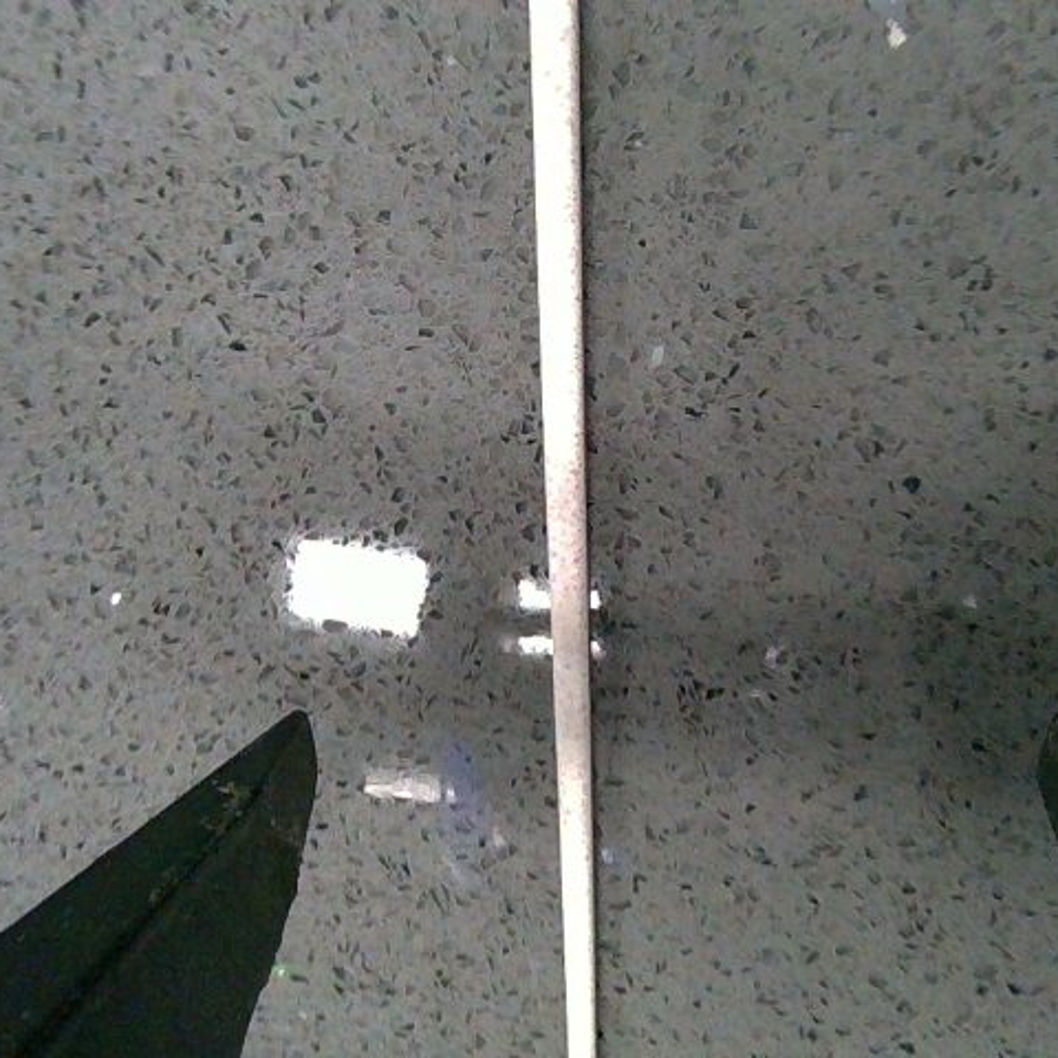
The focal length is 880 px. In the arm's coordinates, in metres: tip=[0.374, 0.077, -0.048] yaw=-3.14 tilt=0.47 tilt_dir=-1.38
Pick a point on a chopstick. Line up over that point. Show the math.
Chopstick: pixel (563, 532)
Where the gripper would land: (662, 655)
Gap right in the picture ≈ -0.017 m
Gap up in the picture ≈ 0.020 m
Picture right, in the arm's axes = (cos(yaw), sin(yaw)) = (cos(-3.14), sin(-3.14)) = (-1.000, -0.002)
Picture up, in the arm's axes = (-sin(yaw), cos(yaw)) = (0.002, -1.000)
Move = gap right × picture right + gap up × picture up = -0.017 × (-1.000, -0.002) + 0.020 × (0.002, -1.000) = (0.017, -0.020) m
Goal = tip + move = (0.374, 0.077) + (0.017, -0.020) = (0.391, 0.057) m
Distance to move = √(0.017² + (-0.020)²) = 0.026 m
Lined up to begin with (within 0.02 m)? 0.026 ≥ 0.02, so no
